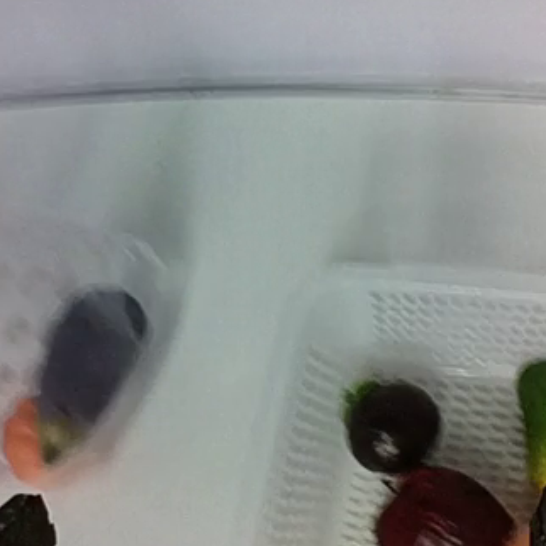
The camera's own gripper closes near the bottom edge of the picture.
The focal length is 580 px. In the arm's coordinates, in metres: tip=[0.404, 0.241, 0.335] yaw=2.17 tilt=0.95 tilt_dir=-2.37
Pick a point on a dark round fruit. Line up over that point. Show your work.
Dark round fruit: pixel (394, 421)
Spot straight below the gripper: (394, 514)
Gap right in the picture ≈ 0.003 m
Gap up in the picture ≈ 0.061 m
Picture right, in the arm's axes = (cos(yaw), sin(yaw)) = (cos(2.17), sin(2.17)) = (-0.564, 0.826)
Picture up, in the arm's axes = (-sin(yaw), cos(yaw)) = (-0.826, -0.564)
Move = gap right · picture right + gap up · picture up = 0.003 · (-0.564, 0.826) + 0.061 · (-0.826, -0.564) = (-0.052, -0.032) m
New position = tip + move = (0.404, 0.241) + (-0.052, -0.032) = (0.352, 0.209) m
Distance to move = √((-0.052)² + (-0.032)²) = 0.061 m
Lined up to begin with (within 0.02 m)? 0.061 ≥ 0.02, so no
